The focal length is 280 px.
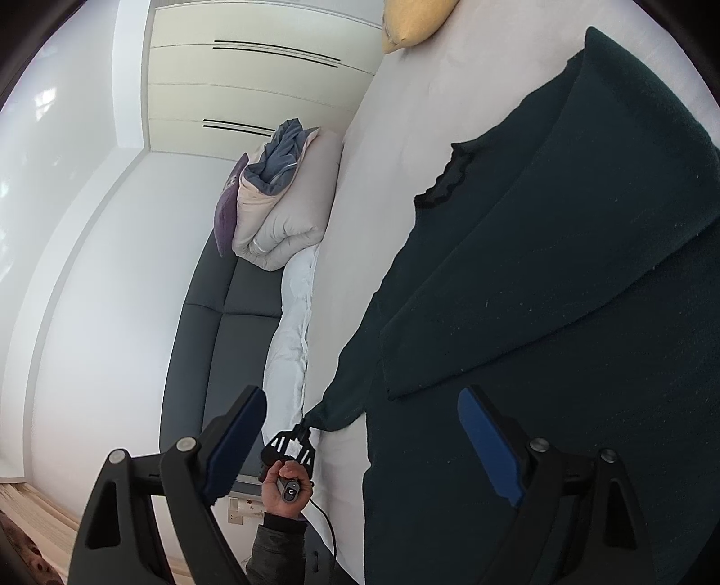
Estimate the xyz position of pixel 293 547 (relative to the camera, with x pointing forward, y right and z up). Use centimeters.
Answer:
(35.5, -12.0, -41.9)

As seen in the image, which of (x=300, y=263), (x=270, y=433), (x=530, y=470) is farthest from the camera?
(x=300, y=263)

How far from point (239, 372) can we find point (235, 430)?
4.456 ft

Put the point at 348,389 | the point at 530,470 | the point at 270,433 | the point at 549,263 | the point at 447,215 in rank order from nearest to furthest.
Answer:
1. the point at 530,470
2. the point at 549,263
3. the point at 447,215
4. the point at 348,389
5. the point at 270,433

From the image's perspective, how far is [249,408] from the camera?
0.094 m

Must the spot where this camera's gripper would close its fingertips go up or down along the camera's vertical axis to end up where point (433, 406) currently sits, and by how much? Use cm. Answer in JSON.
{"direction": "down", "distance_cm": 5.5}

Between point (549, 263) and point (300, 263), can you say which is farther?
point (300, 263)

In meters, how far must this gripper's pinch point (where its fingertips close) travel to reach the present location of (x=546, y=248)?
0.147

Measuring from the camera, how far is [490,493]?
0.157 meters

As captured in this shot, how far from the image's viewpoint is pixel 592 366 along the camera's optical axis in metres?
0.114

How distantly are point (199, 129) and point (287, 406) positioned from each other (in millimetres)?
2294

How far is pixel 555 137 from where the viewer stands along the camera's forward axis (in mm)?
140

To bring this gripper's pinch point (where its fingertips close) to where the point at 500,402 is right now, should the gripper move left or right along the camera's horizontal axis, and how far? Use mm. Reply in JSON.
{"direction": "right", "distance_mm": 101}

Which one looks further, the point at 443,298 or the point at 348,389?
the point at 348,389

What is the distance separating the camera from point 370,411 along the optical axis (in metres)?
0.379

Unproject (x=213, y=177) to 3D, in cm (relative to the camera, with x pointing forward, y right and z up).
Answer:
(187.9, -122.0, 111.4)

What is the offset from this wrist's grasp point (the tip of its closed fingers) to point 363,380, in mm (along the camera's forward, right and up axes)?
(305, 3, -71)

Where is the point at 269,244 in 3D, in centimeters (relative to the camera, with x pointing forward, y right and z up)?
(124.2, -42.8, 31.9)

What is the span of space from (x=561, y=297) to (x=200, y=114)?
2.548 m

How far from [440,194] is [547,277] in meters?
0.197

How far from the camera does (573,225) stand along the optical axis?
0.130 m

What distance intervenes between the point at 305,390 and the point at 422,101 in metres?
0.896

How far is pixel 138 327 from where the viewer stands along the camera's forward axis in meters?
1.313

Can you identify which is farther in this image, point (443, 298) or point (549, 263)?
point (443, 298)

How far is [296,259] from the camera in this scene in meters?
1.244

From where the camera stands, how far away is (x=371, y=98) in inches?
34.43

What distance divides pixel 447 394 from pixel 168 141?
9.280 ft
